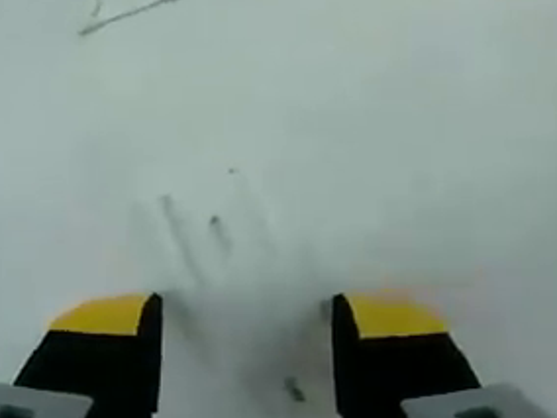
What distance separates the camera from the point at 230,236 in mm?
137

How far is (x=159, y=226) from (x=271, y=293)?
43 mm

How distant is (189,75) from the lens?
0.13 metres

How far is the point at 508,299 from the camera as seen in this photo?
14.0 centimetres

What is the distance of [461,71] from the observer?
0.433 feet

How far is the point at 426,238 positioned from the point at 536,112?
0.215 feet

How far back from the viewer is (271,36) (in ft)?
0.42

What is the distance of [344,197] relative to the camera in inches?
5.36

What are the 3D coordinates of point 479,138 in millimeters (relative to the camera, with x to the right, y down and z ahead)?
(72, -22, 134)

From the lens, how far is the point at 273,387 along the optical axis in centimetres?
13.7

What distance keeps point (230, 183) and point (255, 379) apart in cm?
6.9

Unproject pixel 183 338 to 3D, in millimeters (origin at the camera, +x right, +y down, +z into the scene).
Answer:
(-31, 45, 136)

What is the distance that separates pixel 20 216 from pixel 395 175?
0.433 feet

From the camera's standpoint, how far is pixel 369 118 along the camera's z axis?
13.2 centimetres

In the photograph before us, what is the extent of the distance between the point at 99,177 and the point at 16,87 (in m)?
0.05

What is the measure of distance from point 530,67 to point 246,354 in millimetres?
148

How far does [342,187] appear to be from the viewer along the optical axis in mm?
136

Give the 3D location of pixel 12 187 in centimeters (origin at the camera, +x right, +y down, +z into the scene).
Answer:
(-9.5, -0.4, 12.9)
